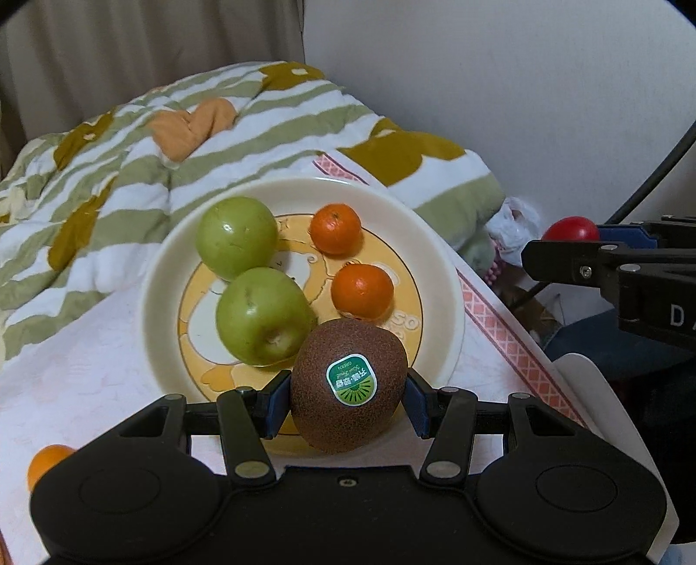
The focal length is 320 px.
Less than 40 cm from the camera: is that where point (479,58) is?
No.
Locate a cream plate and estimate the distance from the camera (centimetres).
(438,257), 20.8 cm
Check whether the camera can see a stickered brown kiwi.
Yes.
